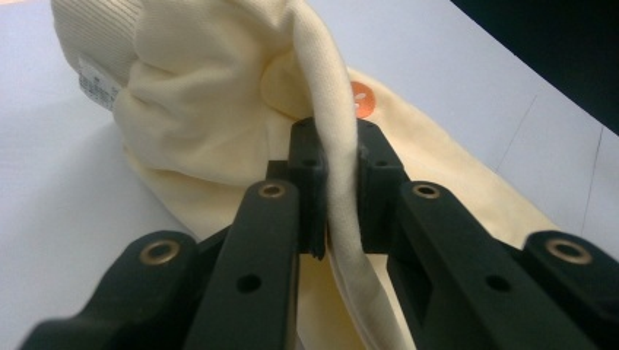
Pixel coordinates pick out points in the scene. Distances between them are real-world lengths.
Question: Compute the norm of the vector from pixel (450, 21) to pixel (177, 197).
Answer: Approximately 0.403 m.

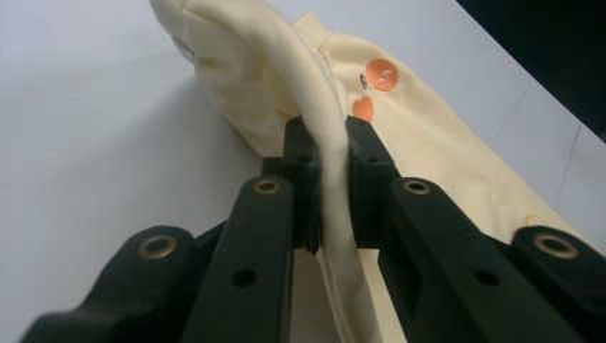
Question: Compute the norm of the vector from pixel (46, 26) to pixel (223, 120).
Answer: Approximately 0.115 m.

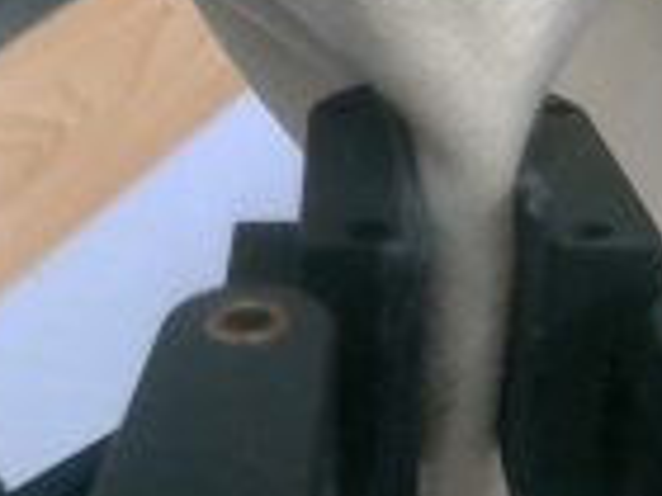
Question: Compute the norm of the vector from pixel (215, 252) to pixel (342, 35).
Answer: Approximately 0.217 m.

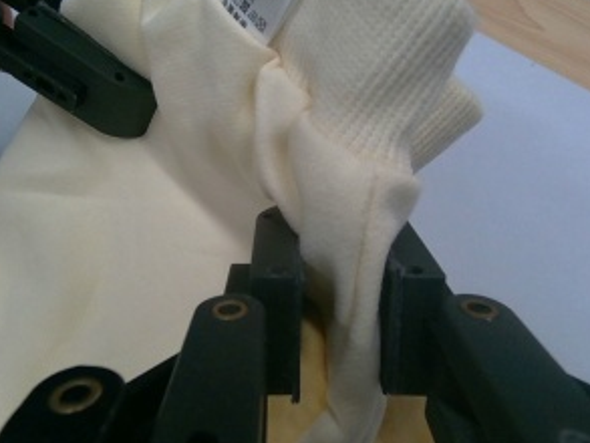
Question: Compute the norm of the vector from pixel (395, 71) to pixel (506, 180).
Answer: Approximately 0.155 m.

